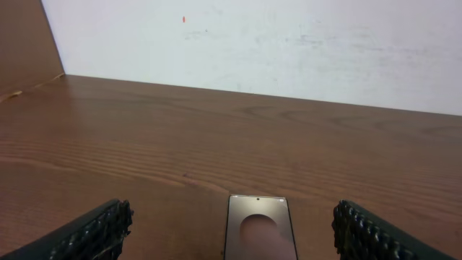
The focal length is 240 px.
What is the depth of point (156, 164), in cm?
36.2
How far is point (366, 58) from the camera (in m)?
0.539
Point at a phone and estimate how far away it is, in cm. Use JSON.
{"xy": [258, 239], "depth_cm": 26.6}
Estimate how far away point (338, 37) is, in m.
0.523
